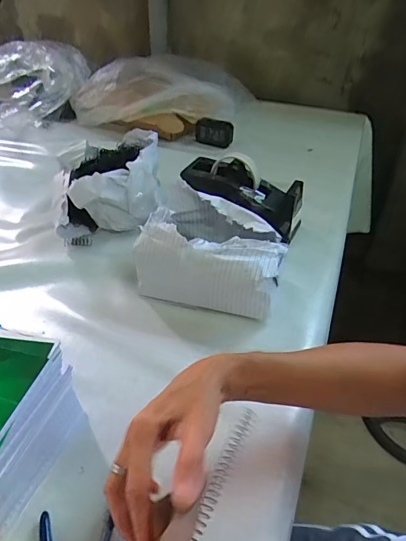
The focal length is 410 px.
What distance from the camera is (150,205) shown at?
2.277ft

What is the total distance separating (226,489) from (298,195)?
45.6cm

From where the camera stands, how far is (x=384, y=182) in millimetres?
1367

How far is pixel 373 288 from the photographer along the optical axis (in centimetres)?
149.5

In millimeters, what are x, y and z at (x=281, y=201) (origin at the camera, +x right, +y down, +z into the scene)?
(125, -110, 668)

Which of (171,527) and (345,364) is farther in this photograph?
(345,364)

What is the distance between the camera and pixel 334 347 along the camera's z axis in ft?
1.307

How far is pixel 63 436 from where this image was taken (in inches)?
16.41

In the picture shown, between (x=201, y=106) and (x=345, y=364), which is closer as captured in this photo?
(x=345, y=364)

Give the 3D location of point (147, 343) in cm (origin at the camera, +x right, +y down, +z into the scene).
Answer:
(-7.1, 9.4, 52.5)

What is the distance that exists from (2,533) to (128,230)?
480 millimetres

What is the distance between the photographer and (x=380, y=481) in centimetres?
128.0

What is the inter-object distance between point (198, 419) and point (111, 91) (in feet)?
3.041

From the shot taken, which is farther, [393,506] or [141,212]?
[393,506]

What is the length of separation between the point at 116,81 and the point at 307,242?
0.622m

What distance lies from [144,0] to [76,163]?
2.935 feet

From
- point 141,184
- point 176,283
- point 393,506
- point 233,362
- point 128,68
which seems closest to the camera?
point 233,362

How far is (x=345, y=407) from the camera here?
388 millimetres

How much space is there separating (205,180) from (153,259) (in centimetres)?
20.6

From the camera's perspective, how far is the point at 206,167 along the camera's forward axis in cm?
71.9

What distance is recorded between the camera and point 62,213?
63.9cm

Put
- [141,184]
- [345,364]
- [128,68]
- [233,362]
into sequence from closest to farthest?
[233,362], [345,364], [141,184], [128,68]

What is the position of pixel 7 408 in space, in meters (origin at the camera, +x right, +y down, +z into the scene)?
(-0.152, 0.108, 0.311)
